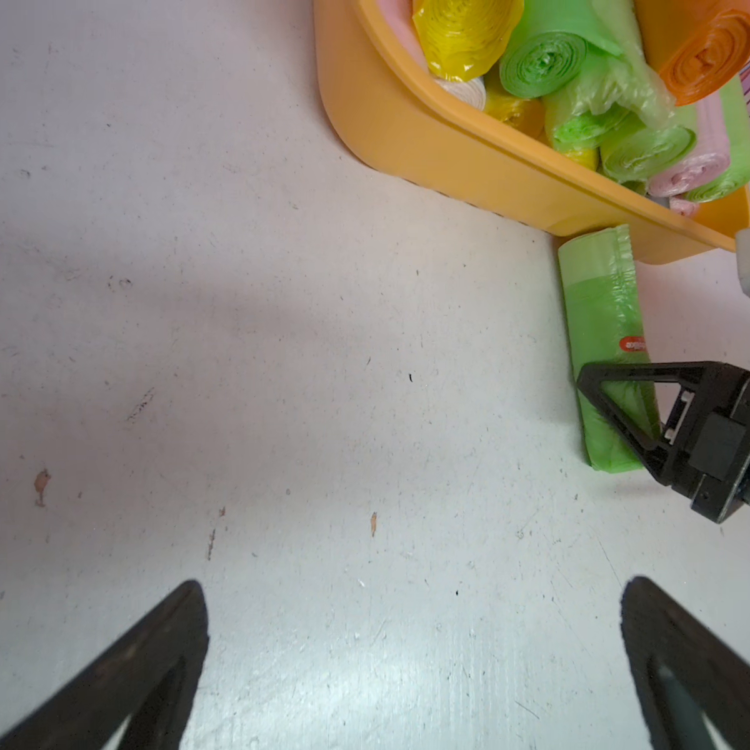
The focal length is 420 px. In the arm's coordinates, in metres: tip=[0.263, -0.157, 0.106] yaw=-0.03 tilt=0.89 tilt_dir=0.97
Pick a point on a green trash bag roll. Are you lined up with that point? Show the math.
Green trash bag roll: pixel (597, 267)
Spot straight below the gripper: (281, 551)
Offset right in the picture ≈ 0.175 m
Offset up in the picture ≈ 0.147 m
Picture right, in the arm's axes = (cos(yaw), sin(yaw)) = (cos(-0.03), sin(-0.03)) = (1.000, -0.030)
Picture up, in the arm's axes = (-sin(yaw), cos(yaw)) = (0.030, 1.000)
Move = offset right × picture right + offset up × picture up = 0.175 × (1.000, -0.030) + 0.147 × (0.030, 1.000) = (0.179, 0.142) m
Goal = tip + move = (0.263, -0.157) + (0.179, 0.142) = (0.442, -0.015) m
Distance to move = √(0.179² + 0.142²) = 0.228 m
Lined up (within 0.02 m)? 0.228 ≥ 0.02, so no
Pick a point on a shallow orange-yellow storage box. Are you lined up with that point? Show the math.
Shallow orange-yellow storage box: pixel (422, 136)
Spot straight below the gripper: (281, 551)
Offset right in the picture ≈ 0.033 m
Offset up in the picture ≈ 0.162 m
Picture right, in the arm's axes = (cos(yaw), sin(yaw)) = (cos(-0.03), sin(-0.03)) = (1.000, -0.030)
Picture up, in the arm's axes = (-sin(yaw), cos(yaw)) = (0.030, 1.000)
Move = offset right × picture right + offset up × picture up = 0.033 × (1.000, -0.030) + 0.162 × (0.030, 1.000) = (0.038, 0.161) m
Goal = tip + move = (0.263, -0.157) + (0.038, 0.161) = (0.301, 0.004) m
Distance to move = √(0.038² + 0.161²) = 0.165 m
Lined up (within 0.02 m)? 0.165 ≥ 0.02, so no
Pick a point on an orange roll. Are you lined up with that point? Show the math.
Orange roll: pixel (701, 37)
Spot straight below the gripper: (281, 551)
Offset right in the picture ≈ 0.140 m
Offset up in the picture ≈ 0.211 m
Picture right, in the arm's axes = (cos(yaw), sin(yaw)) = (cos(-0.03), sin(-0.03)) = (1.000, -0.030)
Picture up, in the arm's axes = (-sin(yaw), cos(yaw)) = (0.030, 1.000)
Move = offset right × picture right + offset up × picture up = 0.140 × (1.000, -0.030) + 0.211 × (0.030, 1.000) = (0.146, 0.207) m
Goal = tip + move = (0.263, -0.157) + (0.146, 0.207) = (0.409, 0.050) m
Distance to move = √(0.146² + 0.207²) = 0.253 m
Lined up (within 0.02 m)? 0.253 ≥ 0.02, so no
